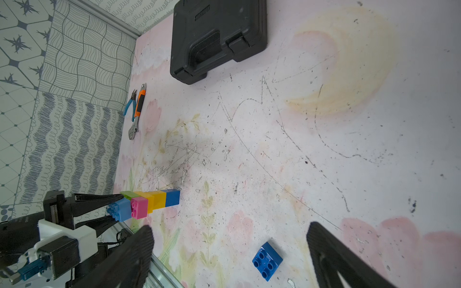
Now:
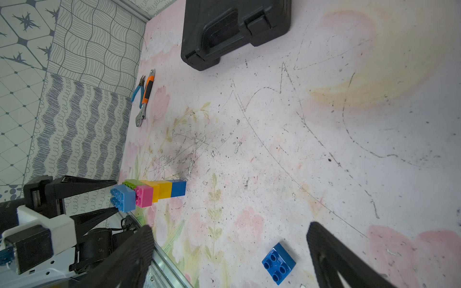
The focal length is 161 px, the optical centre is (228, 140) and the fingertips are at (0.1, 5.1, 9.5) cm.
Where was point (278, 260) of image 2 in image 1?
[266, 257]
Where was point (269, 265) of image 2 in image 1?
[259, 263]
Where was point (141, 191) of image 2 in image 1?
[137, 203]
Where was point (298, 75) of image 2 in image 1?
[276, 87]
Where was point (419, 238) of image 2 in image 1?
[381, 226]
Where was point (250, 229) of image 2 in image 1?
[240, 232]
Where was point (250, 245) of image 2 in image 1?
[241, 246]
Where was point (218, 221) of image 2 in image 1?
[212, 227]
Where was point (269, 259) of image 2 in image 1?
[258, 258]
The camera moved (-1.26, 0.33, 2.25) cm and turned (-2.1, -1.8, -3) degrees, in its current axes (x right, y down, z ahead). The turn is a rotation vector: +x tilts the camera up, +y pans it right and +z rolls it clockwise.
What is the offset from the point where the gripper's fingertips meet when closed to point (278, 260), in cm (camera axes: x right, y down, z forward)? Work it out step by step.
Match in image 1: (266, 257)
Lens distortion: small, but non-square pixels can throw off triangulation
Depth by eye ≈ 22.2 cm
Right of the camera ≈ 6.9 cm
Down from the camera ≈ 15.4 cm
Offset = (right, down, depth) - fingertips = (6.9, 15.4, 22.2) - (0.1, 5.1, 9.5) = (6.8, 10.3, 12.7) cm
Between the fingers? no
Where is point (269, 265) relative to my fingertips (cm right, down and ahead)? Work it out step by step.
Match in image 1: (259, 263)
Lens distortion: small
Without the rotation = (259, 263) rotated by (2.1, 1.8, 3) degrees = (257, 256)
Parallax in x = 257 - 269 = -12 px
Pixels from centre = 257 - 228 = 29 px
Depth = (focal length * move right - pixels from centre * move ahead) / parallax = (161 * (-1.26) - 29 * 2.25) / (-12) = (-202.86 - 65.25) / (-12) = -268.11 / (-12) = 22.3 cm
Right of the camera ≈ 5.8 cm
Down from the camera ≈ 16.1 cm
Offset = (right, down, depth) - fingertips = (5.8, 16.1, 22.3) - (0.1, 5.1, 9.5) = (5.7, 11.0, 12.8) cm
Between the fingers? no
